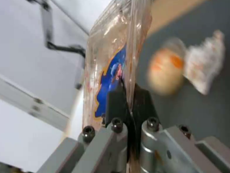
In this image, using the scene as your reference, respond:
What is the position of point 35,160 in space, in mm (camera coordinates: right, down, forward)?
(-638, 443, 1129)

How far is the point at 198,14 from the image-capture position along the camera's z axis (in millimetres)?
354

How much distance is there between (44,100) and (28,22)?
0.431 m

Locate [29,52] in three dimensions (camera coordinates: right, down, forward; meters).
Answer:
(-0.643, -0.193, 1.062)

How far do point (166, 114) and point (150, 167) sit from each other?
250 millimetres

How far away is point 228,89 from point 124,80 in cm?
22.1

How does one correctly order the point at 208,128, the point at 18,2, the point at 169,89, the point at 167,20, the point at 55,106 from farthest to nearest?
the point at 55,106
the point at 18,2
the point at 167,20
the point at 169,89
the point at 208,128

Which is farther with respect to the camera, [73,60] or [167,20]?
[73,60]

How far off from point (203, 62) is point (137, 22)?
0.182 m

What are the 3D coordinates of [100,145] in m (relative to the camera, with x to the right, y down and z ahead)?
(-0.008, 0.024, 0.076)

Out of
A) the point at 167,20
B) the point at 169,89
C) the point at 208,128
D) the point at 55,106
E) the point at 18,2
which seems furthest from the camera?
the point at 55,106

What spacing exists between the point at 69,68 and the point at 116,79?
3.888ft

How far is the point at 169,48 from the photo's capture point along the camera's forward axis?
1.073 ft

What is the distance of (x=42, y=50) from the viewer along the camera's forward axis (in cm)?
112.3

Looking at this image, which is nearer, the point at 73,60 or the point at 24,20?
the point at 24,20

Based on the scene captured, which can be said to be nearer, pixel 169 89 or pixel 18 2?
pixel 169 89

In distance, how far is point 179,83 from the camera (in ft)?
1.006

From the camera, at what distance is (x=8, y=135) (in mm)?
1001

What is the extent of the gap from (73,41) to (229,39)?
3.048 feet

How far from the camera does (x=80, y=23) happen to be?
3.137 feet

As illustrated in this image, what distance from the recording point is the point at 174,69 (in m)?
0.299

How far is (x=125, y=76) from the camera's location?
13.0cm

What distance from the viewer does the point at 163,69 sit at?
1.005 ft
